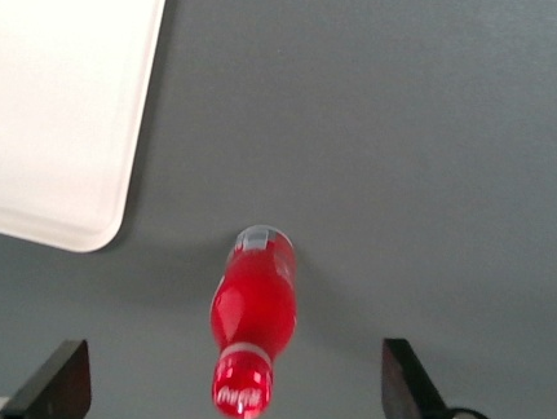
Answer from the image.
measured depth of the spot at pixel (x=450, y=163): 39.5 cm
depth to the spot at pixel (x=62, y=378): 12.4 cm
straight-line distance the spot at pixel (x=62, y=378) to the spot at pixel (x=363, y=151): 30.7 cm
